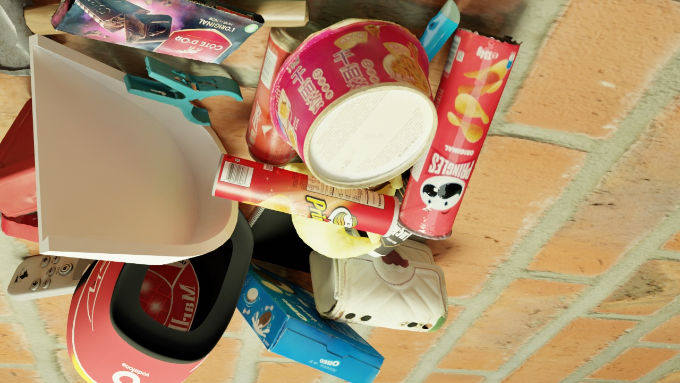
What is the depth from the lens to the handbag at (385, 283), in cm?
75.0
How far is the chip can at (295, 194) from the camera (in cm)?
57.8
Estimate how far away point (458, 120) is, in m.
0.516
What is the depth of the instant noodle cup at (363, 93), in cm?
49.8
